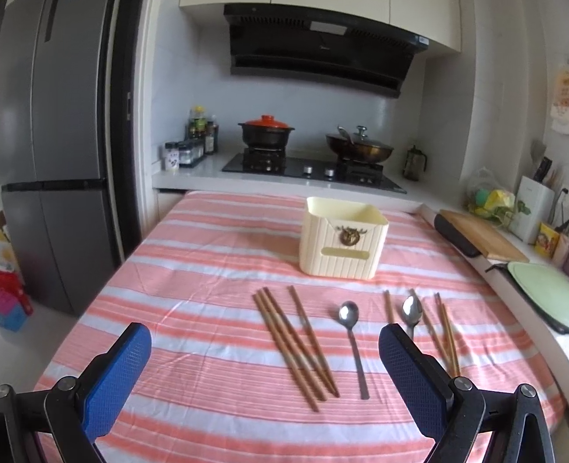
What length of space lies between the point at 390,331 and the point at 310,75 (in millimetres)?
1379

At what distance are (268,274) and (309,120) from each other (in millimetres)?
1114

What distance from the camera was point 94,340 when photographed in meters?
0.298

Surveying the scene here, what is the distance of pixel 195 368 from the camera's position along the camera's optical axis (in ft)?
0.992

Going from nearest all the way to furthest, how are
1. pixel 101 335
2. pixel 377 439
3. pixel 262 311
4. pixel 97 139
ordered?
pixel 377 439 → pixel 101 335 → pixel 262 311 → pixel 97 139

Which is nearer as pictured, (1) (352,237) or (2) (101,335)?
(2) (101,335)

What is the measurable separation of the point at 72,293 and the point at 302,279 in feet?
4.198

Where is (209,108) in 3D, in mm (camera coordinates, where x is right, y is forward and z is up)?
(-395, 1332, 677)

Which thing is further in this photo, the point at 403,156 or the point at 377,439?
the point at 403,156

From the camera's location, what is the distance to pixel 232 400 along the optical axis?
10.58 inches

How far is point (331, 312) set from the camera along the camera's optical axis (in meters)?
0.439

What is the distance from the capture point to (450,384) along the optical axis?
6.5 centimetres

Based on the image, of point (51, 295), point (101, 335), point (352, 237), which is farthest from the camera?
point (51, 295)

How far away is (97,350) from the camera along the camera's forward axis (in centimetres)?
28.4

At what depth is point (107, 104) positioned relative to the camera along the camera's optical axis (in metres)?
0.712

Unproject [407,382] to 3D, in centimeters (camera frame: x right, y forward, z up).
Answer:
(4.6, 8.1, -5.4)

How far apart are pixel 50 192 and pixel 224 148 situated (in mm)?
941

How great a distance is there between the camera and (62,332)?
41.18 inches

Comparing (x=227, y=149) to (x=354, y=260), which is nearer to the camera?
(x=354, y=260)

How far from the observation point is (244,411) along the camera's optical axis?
257 millimetres

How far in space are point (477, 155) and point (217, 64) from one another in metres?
1.364

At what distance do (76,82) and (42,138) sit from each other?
29.9cm

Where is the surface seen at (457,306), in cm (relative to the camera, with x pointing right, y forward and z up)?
(37.7, 48.0, -15.2)
